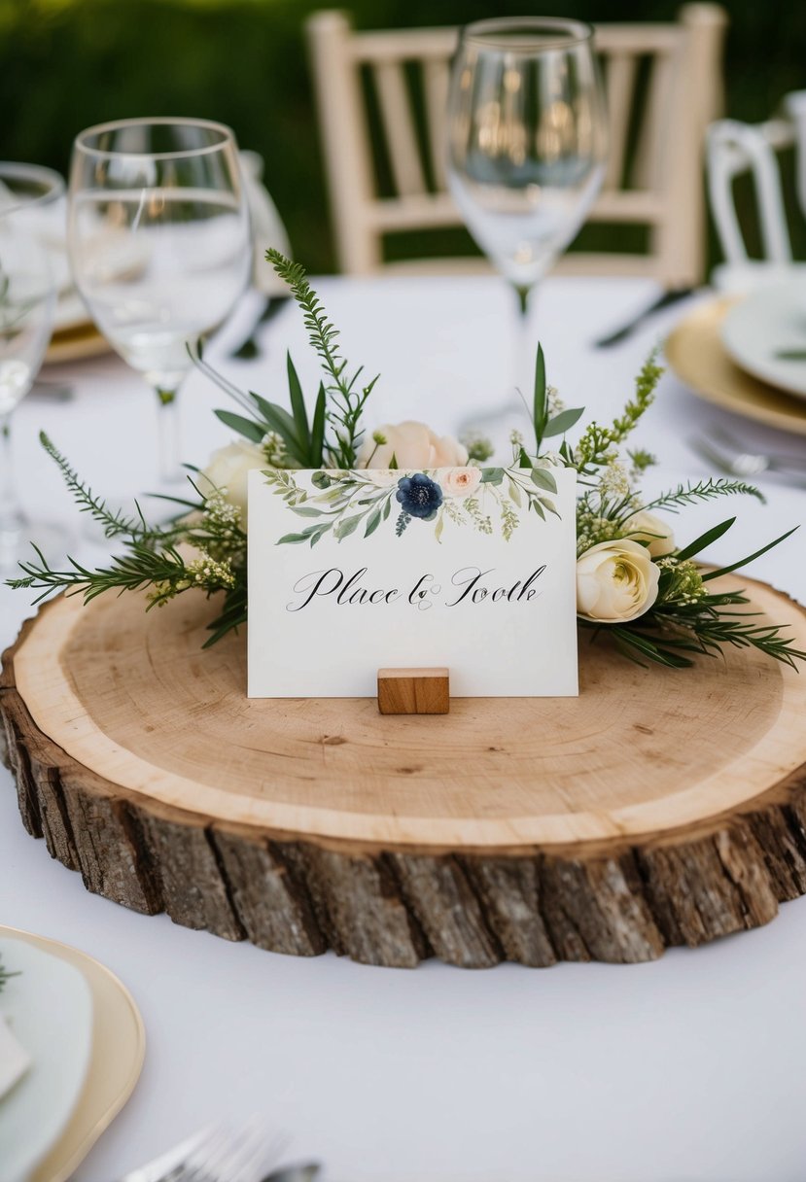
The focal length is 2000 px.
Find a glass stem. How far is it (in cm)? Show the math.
Pixel: (522, 350)
Edge pixels: (521, 409), (522, 288)
Apparent span = √((522 - 521)² + (409 - 288)²) = 121 px
Actual span ≈ 6.6 cm
Depth = focal length · actual span / apparent span = 2000 · 6.6 / 121 = 109.1 cm
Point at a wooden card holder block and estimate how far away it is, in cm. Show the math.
Pixel: (414, 690)
Edge pixels: (378, 690), (449, 691)
Apparent span = √((449 - 378)² + (691 - 690)²) = 71 px
Actual span ≈ 2.7 cm
Depth = focal length · actual span / apparent span = 2000 · 2.7 / 71 = 76.1 cm
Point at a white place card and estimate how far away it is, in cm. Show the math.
Pixel: (411, 580)
Edge pixels: (251, 583), (575, 575)
Apparent span = √((575 - 251)² + (583 - 575)²) = 324 px
Actual span ≈ 12.7 cm
Depth = focal length · actual span / apparent span = 2000 · 12.7 / 324 = 78.4 cm
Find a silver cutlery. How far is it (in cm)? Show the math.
Pixel: (645, 316)
Edge pixels: (595, 348), (692, 288)
Apparent span = √((692 - 595)² + (348 - 288)²) = 114 px
Actual span ≈ 7.0 cm
Depth = focal length · actual span / apparent span = 2000 · 7.0 / 114 = 122.8 cm
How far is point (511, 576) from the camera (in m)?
0.78
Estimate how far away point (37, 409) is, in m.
1.13
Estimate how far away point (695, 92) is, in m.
1.54
